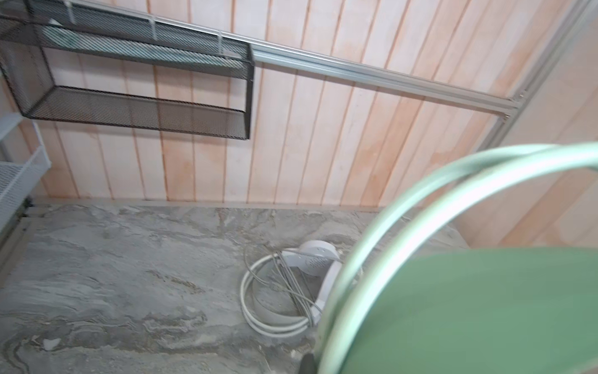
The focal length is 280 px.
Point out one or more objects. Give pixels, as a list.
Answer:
- green headband (517, 338)

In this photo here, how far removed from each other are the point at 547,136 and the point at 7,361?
1176mm

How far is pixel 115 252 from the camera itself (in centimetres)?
60.9

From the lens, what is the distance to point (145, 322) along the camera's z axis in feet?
1.687

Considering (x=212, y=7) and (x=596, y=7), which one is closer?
(x=212, y=7)

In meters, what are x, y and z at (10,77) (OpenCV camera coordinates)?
(-0.403, -0.142, 0.446)

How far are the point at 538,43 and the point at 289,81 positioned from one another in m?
0.640

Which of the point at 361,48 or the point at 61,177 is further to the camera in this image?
the point at 61,177

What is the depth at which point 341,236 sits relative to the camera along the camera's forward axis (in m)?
0.764

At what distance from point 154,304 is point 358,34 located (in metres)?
0.654

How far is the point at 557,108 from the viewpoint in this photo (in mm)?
679

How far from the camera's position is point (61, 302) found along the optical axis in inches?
20.39

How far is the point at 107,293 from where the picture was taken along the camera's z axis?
543 mm

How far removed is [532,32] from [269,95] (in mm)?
660

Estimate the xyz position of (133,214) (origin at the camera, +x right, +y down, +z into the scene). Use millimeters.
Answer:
(-378, 63, 690)

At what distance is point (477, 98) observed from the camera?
707 millimetres

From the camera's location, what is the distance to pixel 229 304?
568 millimetres
